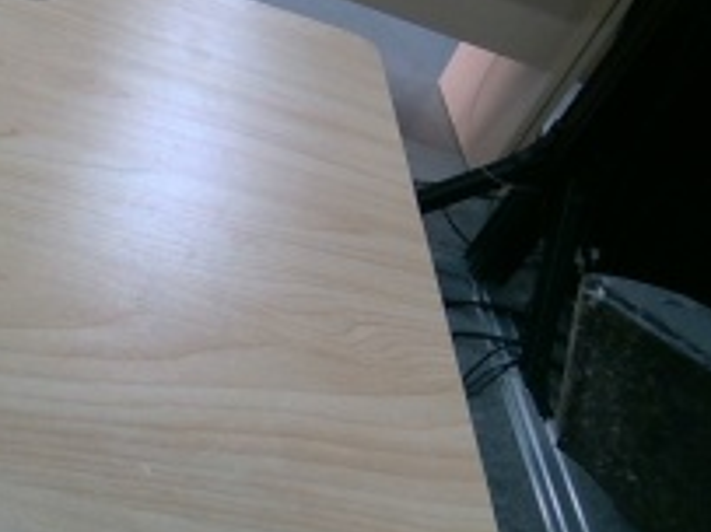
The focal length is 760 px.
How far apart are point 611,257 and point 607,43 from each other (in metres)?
0.37

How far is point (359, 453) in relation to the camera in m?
0.27

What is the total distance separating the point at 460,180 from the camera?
136.6 centimetres

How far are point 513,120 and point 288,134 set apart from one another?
1.27m

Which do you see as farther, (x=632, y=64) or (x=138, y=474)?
(x=632, y=64)

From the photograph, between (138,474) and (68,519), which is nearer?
(68,519)

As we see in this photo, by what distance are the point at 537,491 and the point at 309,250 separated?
1034 mm

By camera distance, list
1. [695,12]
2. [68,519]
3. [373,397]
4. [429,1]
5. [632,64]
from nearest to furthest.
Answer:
[68,519]
[373,397]
[695,12]
[632,64]
[429,1]

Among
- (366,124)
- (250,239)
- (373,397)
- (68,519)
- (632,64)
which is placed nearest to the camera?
(68,519)

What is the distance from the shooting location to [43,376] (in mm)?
237

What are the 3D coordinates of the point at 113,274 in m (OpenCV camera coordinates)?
(-0.093, 0.003, 0.284)

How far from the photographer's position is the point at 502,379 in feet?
4.48

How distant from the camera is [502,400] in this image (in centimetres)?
137.1

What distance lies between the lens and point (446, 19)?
1.36 metres

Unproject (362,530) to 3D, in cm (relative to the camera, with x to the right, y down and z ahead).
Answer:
(0.2, 8.5, 24.7)

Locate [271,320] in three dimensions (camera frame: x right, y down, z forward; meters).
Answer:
(-0.034, 0.022, 0.302)

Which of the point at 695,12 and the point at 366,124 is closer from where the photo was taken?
the point at 366,124

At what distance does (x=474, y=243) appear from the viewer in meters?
1.45

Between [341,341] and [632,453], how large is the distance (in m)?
0.22

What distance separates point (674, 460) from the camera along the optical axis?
8.7cm

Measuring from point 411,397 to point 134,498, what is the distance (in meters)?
0.12

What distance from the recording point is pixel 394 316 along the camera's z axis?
335 mm
